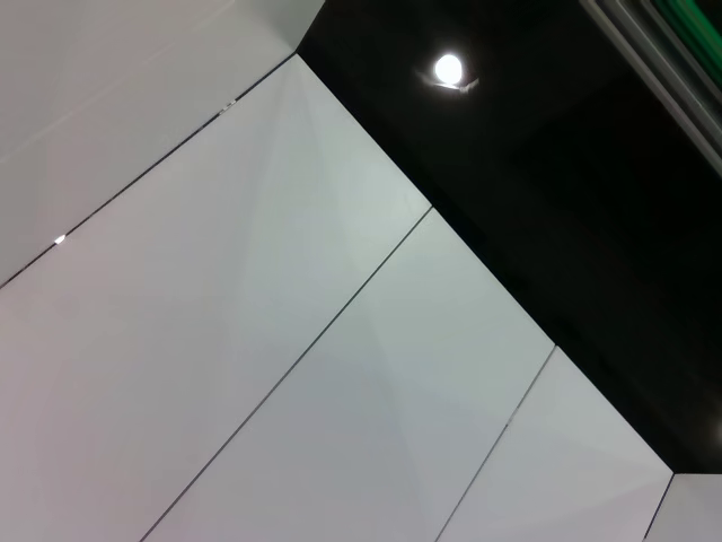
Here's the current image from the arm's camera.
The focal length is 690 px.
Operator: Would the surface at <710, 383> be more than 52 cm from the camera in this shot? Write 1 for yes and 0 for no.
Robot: 1
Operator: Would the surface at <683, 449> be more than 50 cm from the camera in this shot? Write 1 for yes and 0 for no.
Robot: 1
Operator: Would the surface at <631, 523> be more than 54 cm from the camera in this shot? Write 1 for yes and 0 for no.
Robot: 1
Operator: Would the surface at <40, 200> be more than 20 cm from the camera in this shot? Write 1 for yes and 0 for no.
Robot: 1
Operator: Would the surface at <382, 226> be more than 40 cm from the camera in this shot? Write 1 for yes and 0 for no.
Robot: 1
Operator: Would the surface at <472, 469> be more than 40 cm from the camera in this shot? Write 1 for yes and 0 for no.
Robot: 1
